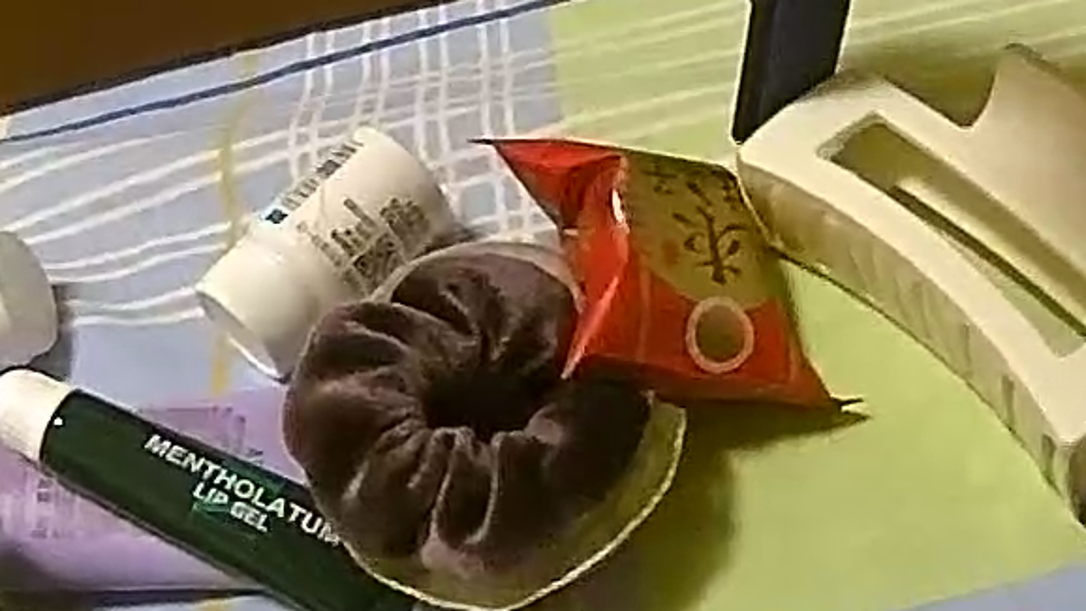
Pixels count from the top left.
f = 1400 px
<question>Where the red snack packet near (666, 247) is the reference, is the dark scrunchie right or left of it in the photo?</question>
<answer>left</answer>
<question>with the dark scrunchie as reference, is the red snack packet up or down in the image</question>
<answer>up</answer>
<question>Is the dark scrunchie too wide for the fingers, given they open to 0.09 m? (Y/N)</question>
<answer>N</answer>
